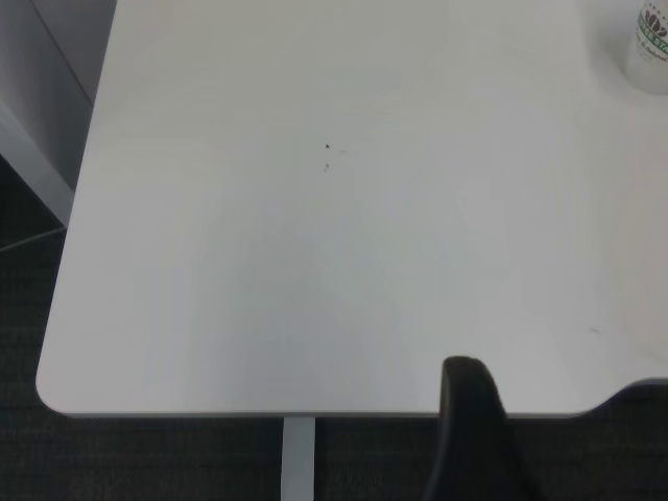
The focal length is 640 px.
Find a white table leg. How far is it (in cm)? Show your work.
Pixel: (297, 467)
Opposite edges: (282, 458), (314, 459)
Span in pixels = √((314 - 282)² + (459 - 458)²) = 32 px
True span ≈ 6.2 cm
Distance = focal length × true span / span in pixels = 640 × 6.2 / 32 = 124.0 cm
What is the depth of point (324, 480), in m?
1.27
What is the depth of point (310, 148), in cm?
58.3
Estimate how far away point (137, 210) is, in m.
0.56
